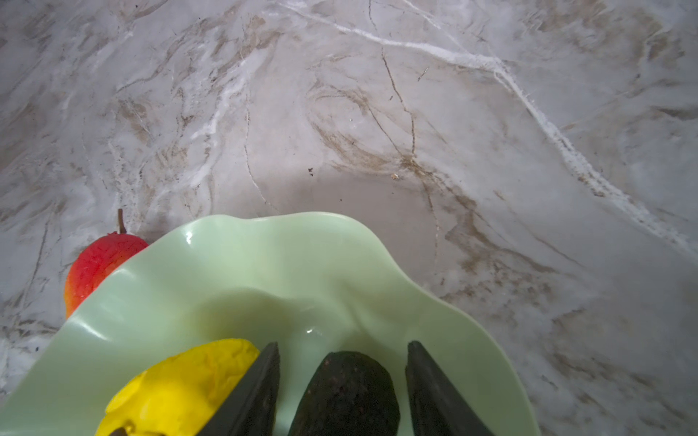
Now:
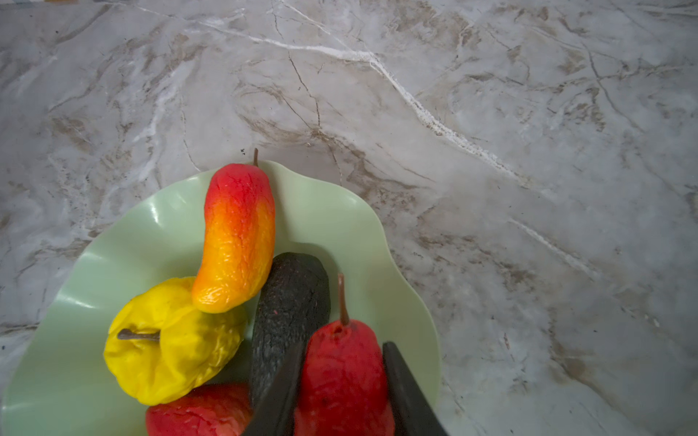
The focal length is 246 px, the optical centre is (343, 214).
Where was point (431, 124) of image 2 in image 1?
[586, 177]
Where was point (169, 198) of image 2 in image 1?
[217, 242]
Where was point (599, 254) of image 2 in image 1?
out of view
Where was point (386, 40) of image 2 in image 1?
[521, 42]
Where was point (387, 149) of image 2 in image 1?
[511, 203]
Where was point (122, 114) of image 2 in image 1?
[184, 105]
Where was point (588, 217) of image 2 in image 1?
out of view
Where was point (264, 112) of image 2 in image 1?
[343, 124]
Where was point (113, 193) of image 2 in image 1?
[162, 196]
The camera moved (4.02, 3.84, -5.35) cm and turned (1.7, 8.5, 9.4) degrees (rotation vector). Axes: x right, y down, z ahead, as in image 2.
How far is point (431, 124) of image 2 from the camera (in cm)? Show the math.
Match in image 1: (586, 177)
Lens distortion: small
Corrected for the turn = (586, 177) rotated by (-1.7, -8.5, -9.4) degrees = (515, 157)
Shift in x = 515 - 431 = 84 px
Pixels from centre = 515 - 343 = 172 px
Depth = (focal length × move right - pixels from centre × move ahead) / shift = (246 × 4.02 - 172 × (-5.35)) / 84 = (988.92 - (-920.2)) / 84 = 1909.12 / 84 = 22.7 cm
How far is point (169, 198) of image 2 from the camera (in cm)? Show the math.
Match in image 1: (217, 242)
Lens distortion: small
Corrected for the turn = (217, 242) rotated by (-1.7, -8.5, -9.4) degrees = (174, 278)
Shift in y = 278 - 198 = 80 px
Pixels from centre = 278 - 214 = 64 px
Depth = (focal length × move down - pixels from centre × move ahead) / shift = (246 × 3.84 - 64 × (-5.35)) / 80 = (944.64 - (-342.4)) / 80 = 1287.04 / 80 = 16.1 cm
